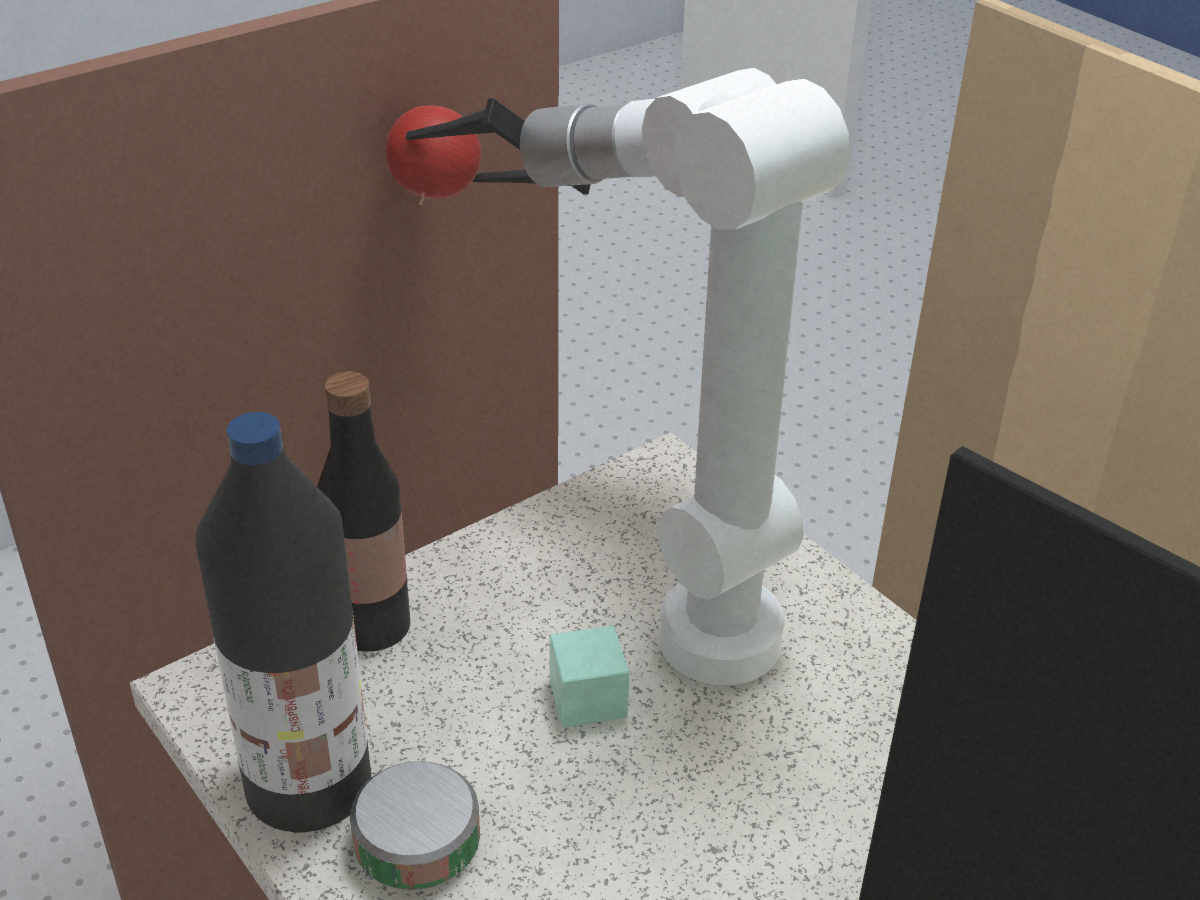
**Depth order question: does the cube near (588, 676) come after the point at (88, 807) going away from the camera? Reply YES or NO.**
NO

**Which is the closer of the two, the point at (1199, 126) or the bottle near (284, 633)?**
bottle near (284, 633)

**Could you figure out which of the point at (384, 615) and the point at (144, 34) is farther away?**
point at (144, 34)

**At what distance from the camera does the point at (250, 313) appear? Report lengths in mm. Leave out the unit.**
1253

